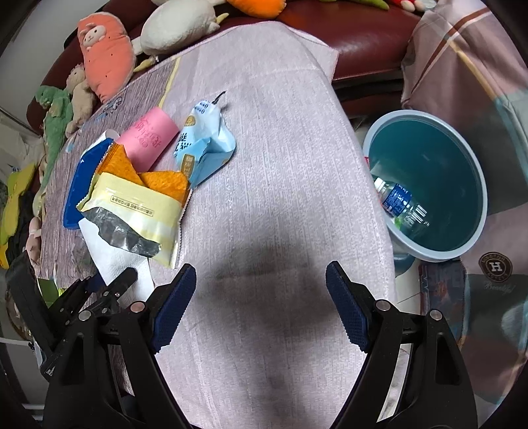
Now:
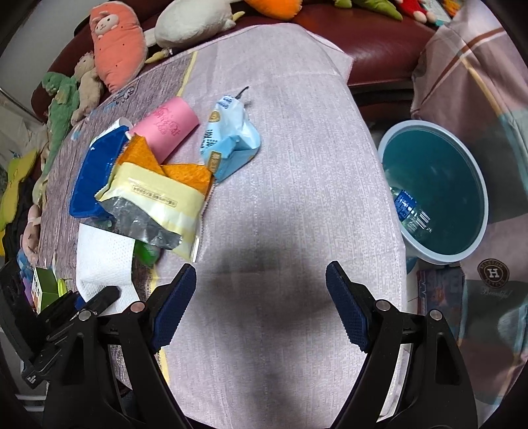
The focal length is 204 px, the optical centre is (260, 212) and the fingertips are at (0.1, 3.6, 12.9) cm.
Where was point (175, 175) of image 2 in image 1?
[153, 182]
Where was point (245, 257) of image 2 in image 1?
[221, 263]
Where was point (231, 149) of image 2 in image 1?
[203, 151]
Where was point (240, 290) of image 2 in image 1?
[219, 296]
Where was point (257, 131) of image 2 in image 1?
[233, 135]
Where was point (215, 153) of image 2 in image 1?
[188, 156]
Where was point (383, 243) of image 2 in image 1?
[365, 244]
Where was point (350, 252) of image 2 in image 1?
[328, 255]
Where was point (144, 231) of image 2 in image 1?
[124, 240]
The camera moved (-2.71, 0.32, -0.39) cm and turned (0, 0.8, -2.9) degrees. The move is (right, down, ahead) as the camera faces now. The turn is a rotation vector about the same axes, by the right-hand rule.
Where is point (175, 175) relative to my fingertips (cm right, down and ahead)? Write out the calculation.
In image 1: (153, 182)
Lens distortion: too large to triangulate
Depth: about 19.5 cm
Right of the camera: about -8.9 cm
Down from the camera: about -3.9 cm
Offset = (right, down, depth) - fingertips = (-8.9, -3.9, 19.5) - (0.1, 3.6, 12.9) = (-9.0, -7.5, 6.6) cm
Between the fingers? no
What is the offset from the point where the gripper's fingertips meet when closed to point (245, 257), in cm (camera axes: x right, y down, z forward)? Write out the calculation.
In image 1: (221, 263)
Lens distortion: small
Without the rotation = (221, 263) rotated by (0, -0.8, 2.9) degrees = (215, 261)
Shift in x = 215 - 245 = -30 px
Pixels from centre = 215 - 260 = -45 px
Depth = (focal length * move right - pixels from centre * move ahead) / shift = (204 * (-2.71) - (-45) * (-0.39)) / (-30) = (-552.84 - 17.55) / (-30) = -570.39 / (-30) = 19.0 cm
Right of the camera = (x - centre x) * depth / focal length = (245 - 260) * 19.0 / 204 = -1.4 cm
Down from the camera = (y - centre y) * depth / focal length = (257 - 212) * 19.0 / 204 = 4.2 cm
Offset = (right, down, depth) - fingertips = (-1.4, 4.2, 19.0) - (0.1, 3.6, 12.9) = (-1.5, 0.6, 6.1) cm
Between the fingers? no
